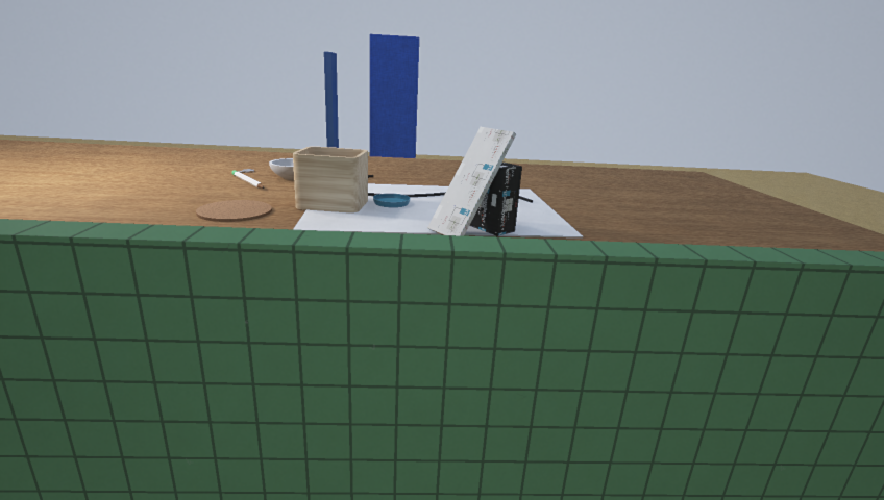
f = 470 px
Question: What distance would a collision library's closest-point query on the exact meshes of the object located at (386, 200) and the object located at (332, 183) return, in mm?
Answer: 9

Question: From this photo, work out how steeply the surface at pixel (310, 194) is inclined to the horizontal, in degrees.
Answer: 90

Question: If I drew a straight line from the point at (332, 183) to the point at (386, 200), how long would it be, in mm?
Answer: 105

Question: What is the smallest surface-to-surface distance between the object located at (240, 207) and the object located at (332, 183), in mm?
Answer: 33

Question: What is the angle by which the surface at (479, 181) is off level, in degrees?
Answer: 57

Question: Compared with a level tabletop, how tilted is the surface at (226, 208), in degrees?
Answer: 0

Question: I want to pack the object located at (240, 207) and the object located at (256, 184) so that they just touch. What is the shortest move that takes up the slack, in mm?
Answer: 76

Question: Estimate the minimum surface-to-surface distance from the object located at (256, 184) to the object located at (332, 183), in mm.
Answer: 89

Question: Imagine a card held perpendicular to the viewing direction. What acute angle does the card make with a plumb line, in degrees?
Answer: 20

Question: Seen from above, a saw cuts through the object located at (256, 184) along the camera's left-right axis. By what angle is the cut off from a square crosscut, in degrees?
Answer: 42

